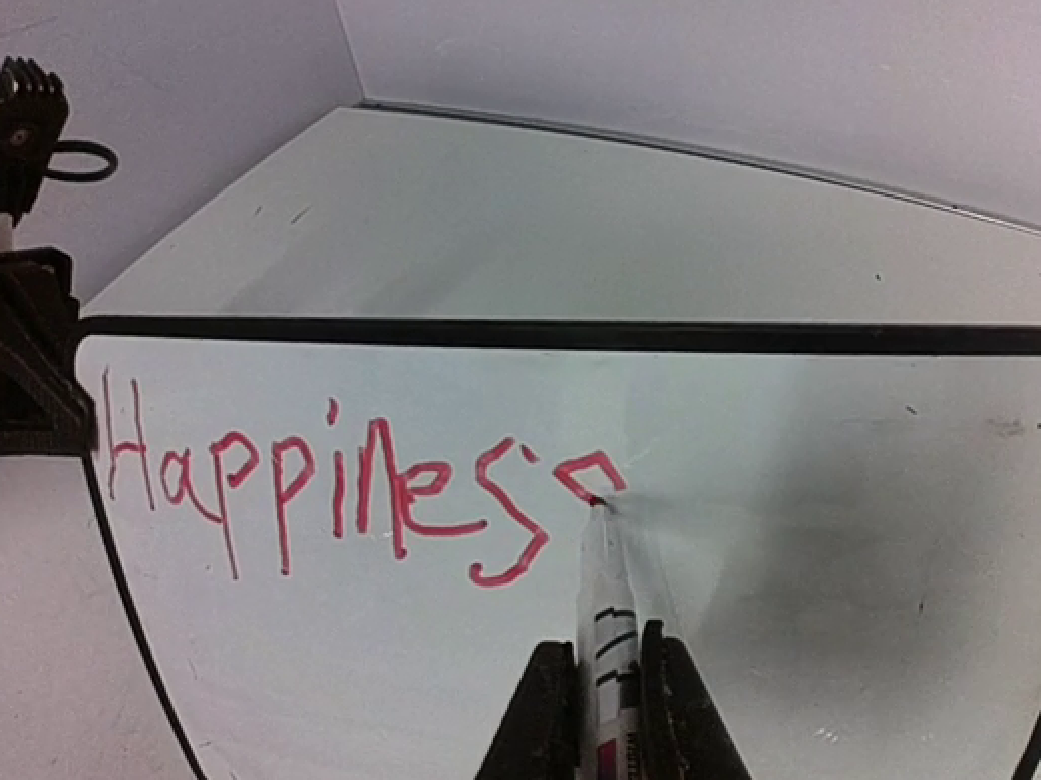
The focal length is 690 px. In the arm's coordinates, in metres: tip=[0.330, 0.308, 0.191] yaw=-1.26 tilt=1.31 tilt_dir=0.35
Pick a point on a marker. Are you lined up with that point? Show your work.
Marker: pixel (604, 632)
Where the gripper would land if it went straight down: below the picture
Error right in the picture ≈ -0.001 m
Error up in the picture ≈ 0.003 m
Picture right, in the arm's axes = (cos(yaw), sin(yaw)) = (cos(-1.26), sin(-1.26)) = (0.306, -0.952)
Picture up, in the arm's axes = (-sin(yaw), cos(yaw)) = (0.952, 0.306)
Move = error right × picture right + error up × picture up = -0.001 × (0.306, -0.952) + 0.003 × (0.952, 0.306) = (0.003, 0.002) m
Target = tip + move = (0.330, 0.308) + (0.003, 0.002) = (0.333, 0.310) m
Distance to move = √(0.003² + 0.002²) = 0.004 m
Lined up (within 0.02 m)? 0.004 < 0.02, so yes
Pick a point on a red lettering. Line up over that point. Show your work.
Red lettering: pixel (362, 490)
Where the gripper would land if it went straight down: below the picture
Error right in the picture ≈ -0.065 m
Error up in the picture ≈ 0.055 m
Picture right, in the arm's axes = (cos(yaw), sin(yaw)) = (cos(-1.26), sin(-1.26)) = (0.306, -0.952)
Picture up, in the arm's axes = (-sin(yaw), cos(yaw)) = (0.952, 0.306)
Move = error right × picture right + error up × picture up = -0.065 × (0.306, -0.952) + 0.055 × (0.952, 0.306) = (0.032, 0.079) m
Target = tip + move = (0.330, 0.308) + (0.032, 0.079) = (0.362, 0.387) m
Distance to move = √(0.032² + 0.079²) = 0.085 m
Lined up already (within 0.02 m)? 0.085 ≥ 0.02, so no
